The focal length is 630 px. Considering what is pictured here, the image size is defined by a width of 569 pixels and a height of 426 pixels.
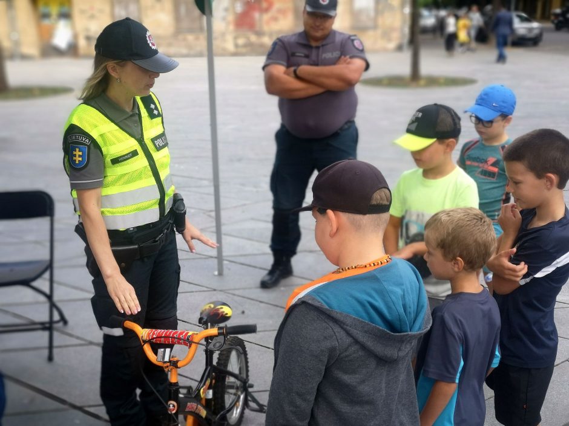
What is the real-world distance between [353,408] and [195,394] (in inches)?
42.3

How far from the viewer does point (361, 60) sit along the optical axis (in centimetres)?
400

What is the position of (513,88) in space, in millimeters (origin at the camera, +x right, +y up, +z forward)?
(4865, 2655, 13375)

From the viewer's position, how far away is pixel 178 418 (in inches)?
93.0

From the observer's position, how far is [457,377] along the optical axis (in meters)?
1.91

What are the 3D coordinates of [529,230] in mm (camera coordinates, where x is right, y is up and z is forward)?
(869, -62, 2230)

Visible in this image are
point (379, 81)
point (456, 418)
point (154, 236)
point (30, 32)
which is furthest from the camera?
point (379, 81)

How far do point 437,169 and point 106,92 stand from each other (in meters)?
1.43

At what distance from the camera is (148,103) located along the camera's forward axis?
250cm

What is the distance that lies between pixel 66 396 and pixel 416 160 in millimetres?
2078

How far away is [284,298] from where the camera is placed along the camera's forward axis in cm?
413

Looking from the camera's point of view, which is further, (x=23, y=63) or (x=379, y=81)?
(x=379, y=81)

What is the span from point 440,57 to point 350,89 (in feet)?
71.0

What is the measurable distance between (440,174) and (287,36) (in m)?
1.78

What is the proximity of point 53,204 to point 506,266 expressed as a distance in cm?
275

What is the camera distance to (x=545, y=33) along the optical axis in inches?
1048

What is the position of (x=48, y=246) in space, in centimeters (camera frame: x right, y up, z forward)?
(-195, -28, 521)

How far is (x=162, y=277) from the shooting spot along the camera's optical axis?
2.63 meters

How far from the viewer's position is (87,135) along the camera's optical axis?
7.29 ft

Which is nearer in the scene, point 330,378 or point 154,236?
point 330,378

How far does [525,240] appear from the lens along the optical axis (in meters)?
2.23

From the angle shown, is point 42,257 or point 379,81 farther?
point 379,81

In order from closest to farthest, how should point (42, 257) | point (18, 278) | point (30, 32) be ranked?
1. point (18, 278)
2. point (42, 257)
3. point (30, 32)
